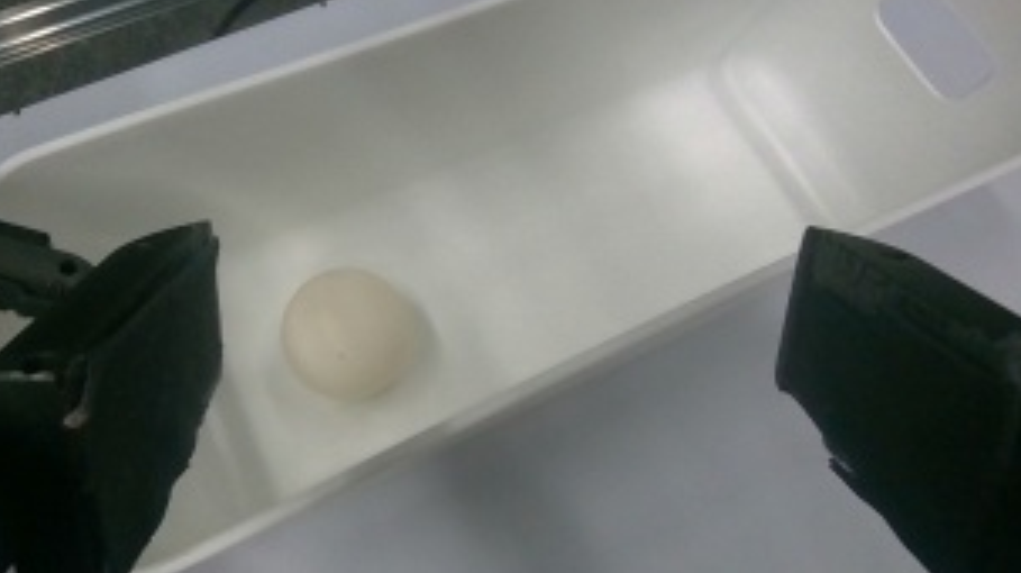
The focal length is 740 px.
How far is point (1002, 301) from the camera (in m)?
0.265
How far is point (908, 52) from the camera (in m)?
0.305
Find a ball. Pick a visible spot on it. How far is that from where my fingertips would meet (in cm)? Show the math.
Where the fingertips would meet: at (484, 271), depth ≈ 11.2 cm
Ball: at (348, 332), depth ≈ 24.7 cm
Ahead = object depth − fingertip depth = 24.7 − 11.2 = 13.5 cm
Right of the fingertips ≈ -3.5 cm
Down from the fingertips ≈ 2.8 cm
Total distance = √(ahead² + right² + down²) = √(13.5² + (-3.5)² + 2.8²) = 14.2 cm
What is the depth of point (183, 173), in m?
0.198
